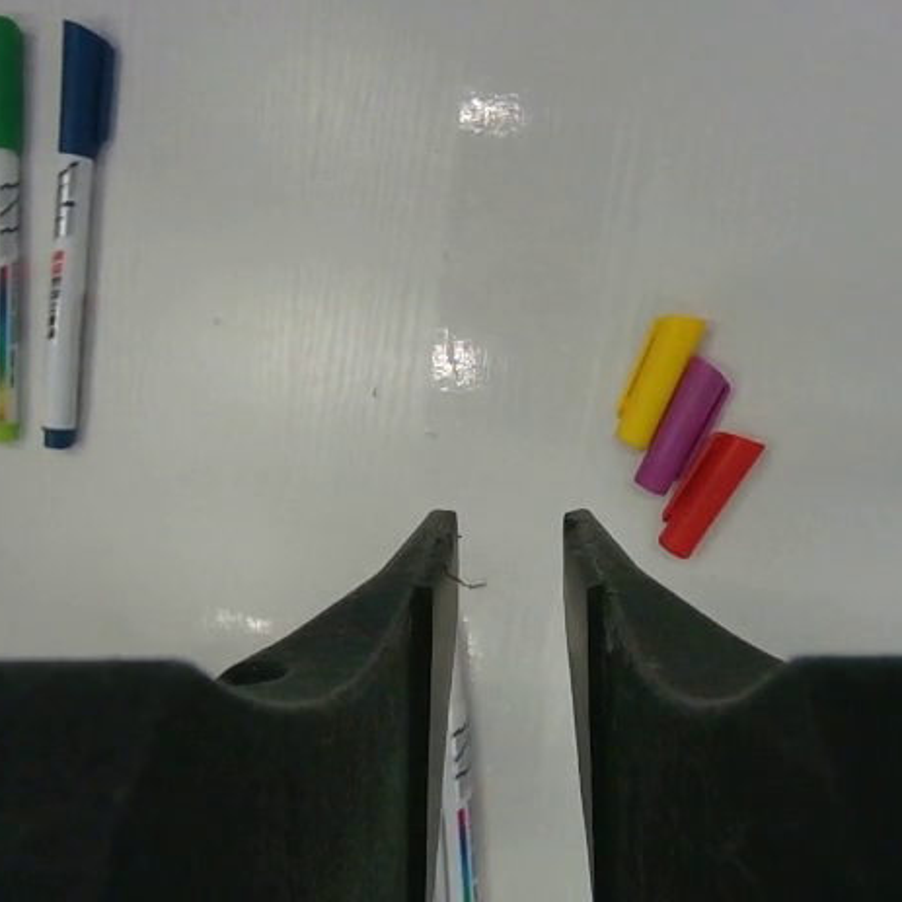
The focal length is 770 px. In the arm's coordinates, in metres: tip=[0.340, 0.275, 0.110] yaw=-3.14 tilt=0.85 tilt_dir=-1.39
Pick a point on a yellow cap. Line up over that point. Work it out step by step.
Yellow cap: pixel (673, 338)
Going straight down, the gripper lands at: (572, 477)
Gap right in the image ≈ 0.031 m
Gap up in the image ≈ 0.042 m
Image right, in the arm's axes = (cos(yaw), sin(yaw)) = (cos(-3.14), sin(-3.14)) = (-1.000, -0.002)
Image up, in the arm's axes = (-sin(yaw), cos(yaw)) = (0.002, -1.000)
Move = gap right · image right + gap up · image up = 0.031 · (-1.000, -0.002) + 0.042 · (0.002, -1.000) = (-0.031, -0.042) m
Target = tip + move = (0.340, 0.275) + (-0.031, -0.042) = (0.309, 0.233) m
Length of the move = √((-0.031)² + (-0.042)²) = 0.052 m
Lined up to begin with (within 0.02 m)? 0.052 ≥ 0.02, so no
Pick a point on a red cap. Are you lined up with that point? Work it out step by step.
Red cap: pixel (712, 478)
Going straight down, the gripper lands at: (572, 477)
Gap right in the image ≈ 0.043 m
Gap up in the image ≈ 0.002 m
Image right, in the arm's axes = (cos(yaw), sin(yaw)) = (cos(-3.14), sin(-3.14)) = (-1.000, -0.002)
Image up, in the arm's axes = (-sin(yaw), cos(yaw)) = (0.002, -1.000)
Move = gap right · image right + gap up · image up = 0.043 · (-1.000, -0.002) + 0.002 · (0.002, -1.000) = (-0.043, -0.002) m
Target = tip + move = (0.340, 0.275) + (-0.043, -0.002) = (0.297, 0.273) m
Length of the move = √((-0.043)² + (-0.002)²) = 0.043 m
Lined up (within 0.02 m)? 0.043 ≥ 0.02, so no
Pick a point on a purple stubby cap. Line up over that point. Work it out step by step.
Purple stubby cap: pixel (704, 390)
Going straight down, the gripper lands at: (572, 477)
Gap right in the image ≈ 0.040 m
Gap up in the image ≈ 0.027 m
Image right, in the arm's axes = (cos(yaw), sin(yaw)) = (cos(-3.14), sin(-3.14)) = (-1.000, -0.002)
Image up, in the arm's axes = (-sin(yaw), cos(yaw)) = (0.002, -1.000)
Move = gap right · image right + gap up · image up = 0.040 · (-1.000, -0.002) + 0.027 · (0.002, -1.000) = (-0.040, -0.027) m
Target = tip + move = (0.340, 0.275) + (-0.040, -0.027) = (0.300, 0.248) m
Length of the move = √((-0.040)² + (-0.027)²) = 0.048 m
Lined up to begin with (within 0.02 m)? 0.048 ≥ 0.02, so no
